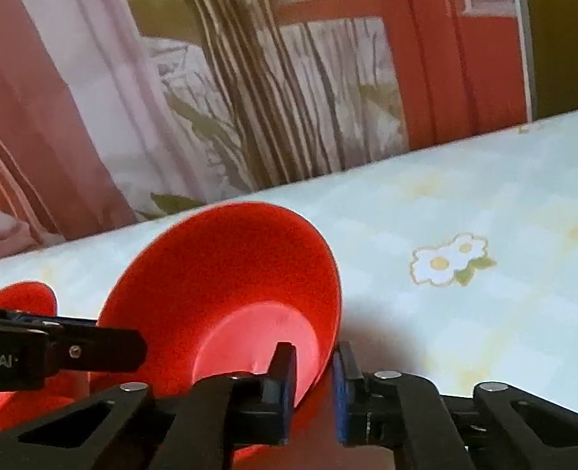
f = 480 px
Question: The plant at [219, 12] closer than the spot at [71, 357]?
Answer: No.

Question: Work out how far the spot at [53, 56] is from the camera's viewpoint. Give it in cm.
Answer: 38.0 cm.

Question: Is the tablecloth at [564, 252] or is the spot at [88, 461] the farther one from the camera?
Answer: The tablecloth at [564, 252].

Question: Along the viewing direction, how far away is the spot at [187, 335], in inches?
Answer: 8.0 in.

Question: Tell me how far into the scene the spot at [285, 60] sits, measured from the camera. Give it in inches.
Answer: 14.4 in.

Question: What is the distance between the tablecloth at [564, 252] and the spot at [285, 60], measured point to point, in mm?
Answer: 251 mm.

